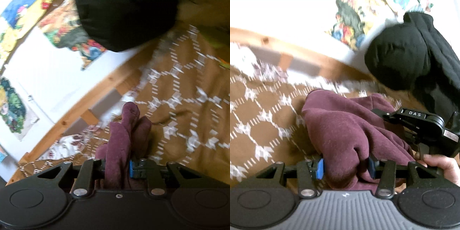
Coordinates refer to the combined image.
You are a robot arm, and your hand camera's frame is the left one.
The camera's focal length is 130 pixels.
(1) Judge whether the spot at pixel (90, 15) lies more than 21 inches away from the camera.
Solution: No
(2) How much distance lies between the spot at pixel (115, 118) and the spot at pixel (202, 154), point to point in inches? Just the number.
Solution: 11.2
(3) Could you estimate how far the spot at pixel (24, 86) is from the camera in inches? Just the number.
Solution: 22.7
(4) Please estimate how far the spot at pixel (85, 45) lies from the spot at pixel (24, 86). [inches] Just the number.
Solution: 15.4
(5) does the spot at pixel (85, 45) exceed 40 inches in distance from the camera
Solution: No
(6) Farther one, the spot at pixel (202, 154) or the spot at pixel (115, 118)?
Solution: spot at pixel (115, 118)
